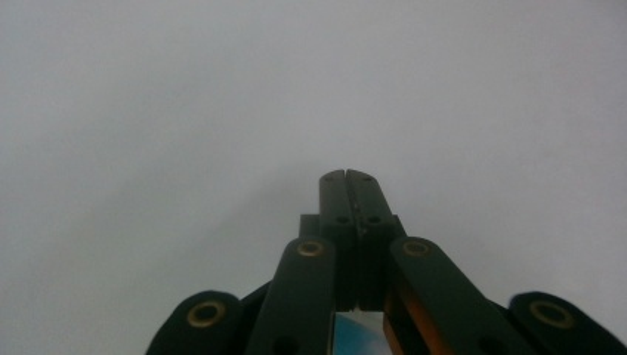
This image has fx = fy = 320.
| the surface at (x=142, y=326) camera distance | 0.102 meters. |
| the surface at (x=567, y=114) depth (from camera) | 0.149 meters. |
| range to the surface at (x=473, y=213) | 0.126 meters. |
